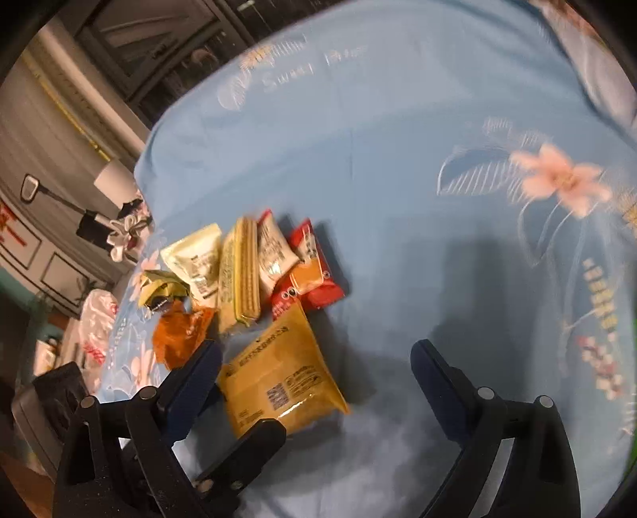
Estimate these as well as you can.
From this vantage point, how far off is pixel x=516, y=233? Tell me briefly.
Close to 0.132 metres.

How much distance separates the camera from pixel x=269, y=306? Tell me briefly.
Approximately 0.194 metres.

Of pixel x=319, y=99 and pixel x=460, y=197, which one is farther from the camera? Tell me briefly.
pixel x=319, y=99

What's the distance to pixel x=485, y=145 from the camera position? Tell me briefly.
0.182 metres.

